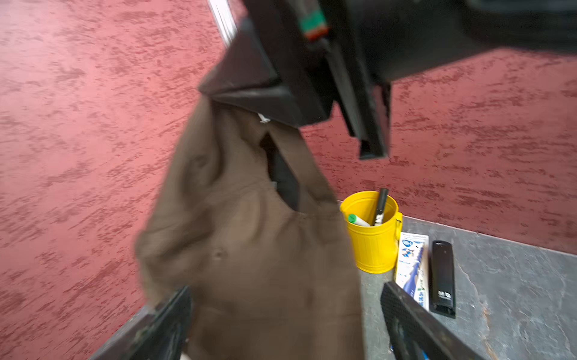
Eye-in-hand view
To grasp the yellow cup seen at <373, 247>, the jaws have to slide right.
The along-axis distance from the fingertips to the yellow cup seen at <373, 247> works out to two hundred three millimetres.
